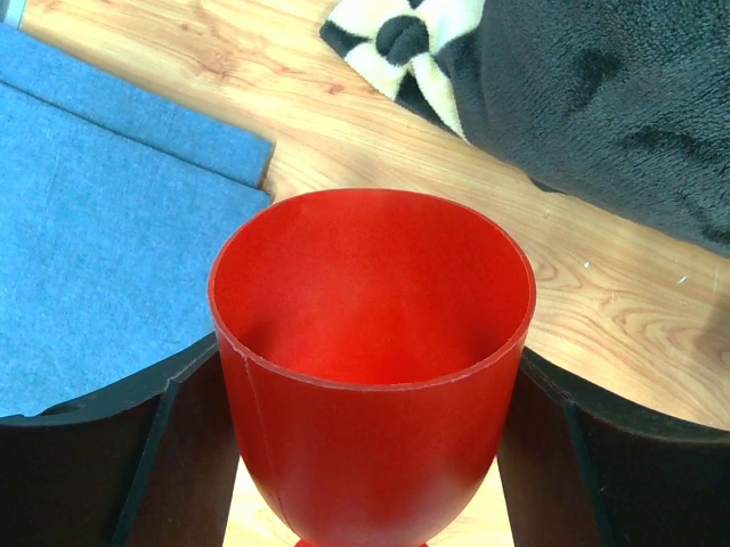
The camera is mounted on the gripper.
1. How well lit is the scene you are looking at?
The scene is brightly lit, with some pale, washed-out areas on the surface.
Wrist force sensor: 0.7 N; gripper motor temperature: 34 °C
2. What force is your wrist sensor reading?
0.7 N
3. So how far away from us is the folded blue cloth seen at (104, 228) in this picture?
About 25.0 centimetres.
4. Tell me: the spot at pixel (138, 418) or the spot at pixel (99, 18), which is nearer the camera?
The spot at pixel (138, 418).
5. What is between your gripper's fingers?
A red cup
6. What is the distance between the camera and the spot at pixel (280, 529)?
About 29.2 centimetres.
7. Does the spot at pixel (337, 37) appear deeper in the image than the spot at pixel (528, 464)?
Yes.
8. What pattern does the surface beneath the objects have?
Light wood grain
